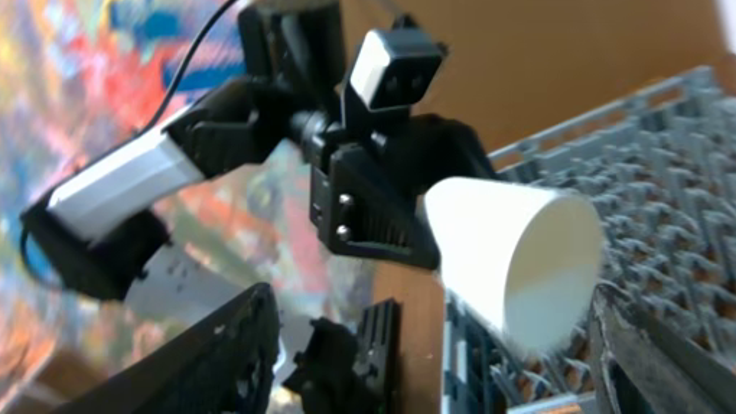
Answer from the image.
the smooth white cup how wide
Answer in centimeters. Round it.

7

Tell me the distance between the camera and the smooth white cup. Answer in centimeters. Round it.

20

